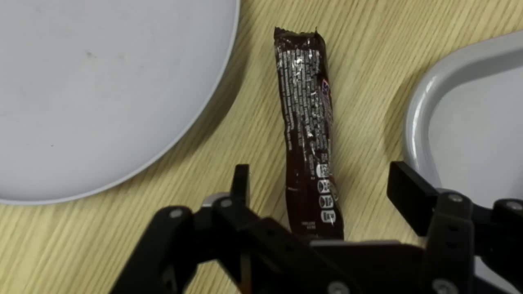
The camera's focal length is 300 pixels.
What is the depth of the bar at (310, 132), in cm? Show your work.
Physical span ≈ 2.6 cm
Edges: (284, 135), (330, 131)
Span in pixels = √((330 − 284)² + (135 − 131)²) = 46 px
Distance from the camera = focal length × physical span / span in pixels = 300 × 2.6 / 46 = 17.0 cm
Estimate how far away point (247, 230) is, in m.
0.095
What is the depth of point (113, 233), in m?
0.196
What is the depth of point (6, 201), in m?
0.187
